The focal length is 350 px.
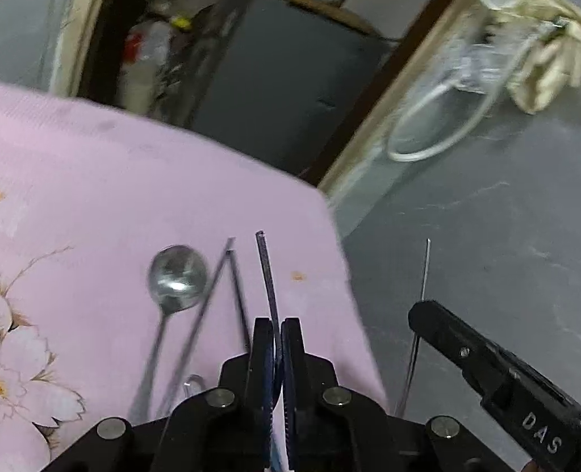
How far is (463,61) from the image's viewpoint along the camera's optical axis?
21.15 inches

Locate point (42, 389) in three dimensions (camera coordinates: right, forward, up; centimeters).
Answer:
(-13.7, 14.6, -8.6)

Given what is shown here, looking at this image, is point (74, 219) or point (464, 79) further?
point (464, 79)

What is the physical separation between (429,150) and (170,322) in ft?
2.250

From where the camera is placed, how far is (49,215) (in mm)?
213

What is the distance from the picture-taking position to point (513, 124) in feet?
1.945

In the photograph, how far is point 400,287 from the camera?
80.1cm

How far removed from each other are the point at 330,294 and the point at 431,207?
0.540m

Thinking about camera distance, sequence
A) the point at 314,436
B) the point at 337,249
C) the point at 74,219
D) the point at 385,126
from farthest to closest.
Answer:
the point at 385,126 → the point at 337,249 → the point at 74,219 → the point at 314,436

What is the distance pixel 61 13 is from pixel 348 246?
3.007 feet

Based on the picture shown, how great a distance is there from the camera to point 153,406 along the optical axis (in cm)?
17.7

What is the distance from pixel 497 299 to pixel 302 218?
44.5 cm

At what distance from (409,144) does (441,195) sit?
0.494 ft

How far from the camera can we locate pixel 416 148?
2.643ft

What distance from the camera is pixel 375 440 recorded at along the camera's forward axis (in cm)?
6.3

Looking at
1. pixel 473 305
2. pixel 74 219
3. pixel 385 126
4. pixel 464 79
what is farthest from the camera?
pixel 385 126

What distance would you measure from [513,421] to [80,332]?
22.9cm

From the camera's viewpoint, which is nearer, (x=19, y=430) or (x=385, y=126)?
(x=19, y=430)

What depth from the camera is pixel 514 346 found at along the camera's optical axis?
0.515 meters

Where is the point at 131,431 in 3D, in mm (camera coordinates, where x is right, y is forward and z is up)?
(-36, 65, -45)

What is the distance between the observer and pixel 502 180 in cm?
60.7

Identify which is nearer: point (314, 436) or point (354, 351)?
point (314, 436)

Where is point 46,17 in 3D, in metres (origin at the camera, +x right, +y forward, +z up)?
(-0.439, 0.428, 0.404)
